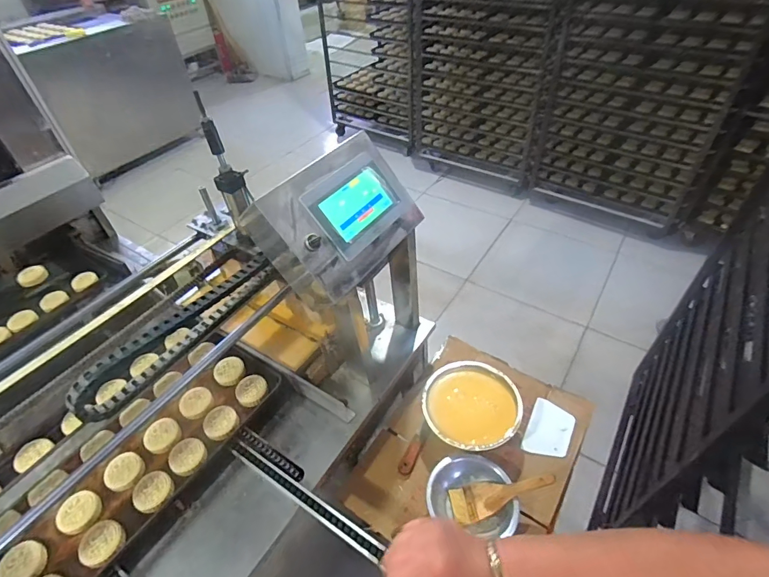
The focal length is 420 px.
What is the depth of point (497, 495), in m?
0.864
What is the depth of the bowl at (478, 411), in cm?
100.7
